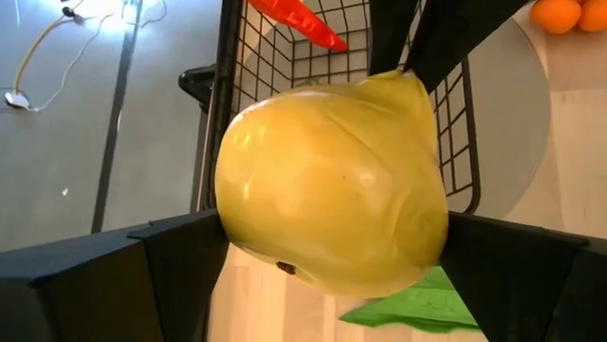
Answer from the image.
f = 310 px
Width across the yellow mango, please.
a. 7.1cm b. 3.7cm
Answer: a
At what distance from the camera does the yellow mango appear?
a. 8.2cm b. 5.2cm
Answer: a
